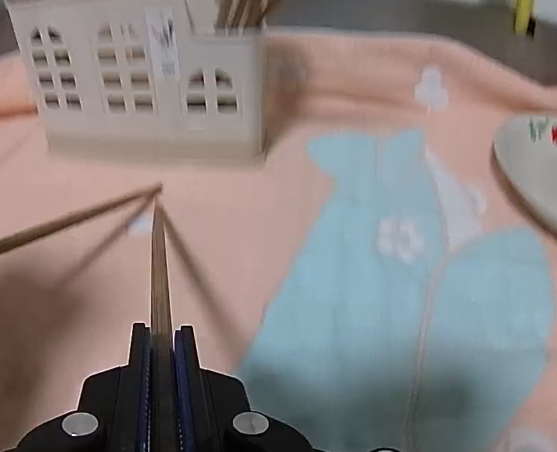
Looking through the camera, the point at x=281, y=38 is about 39.0 centimeters away.
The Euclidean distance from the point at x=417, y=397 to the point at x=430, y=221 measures 13.9 centimeters.
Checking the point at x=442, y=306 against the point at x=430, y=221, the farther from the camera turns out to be the point at x=430, y=221.
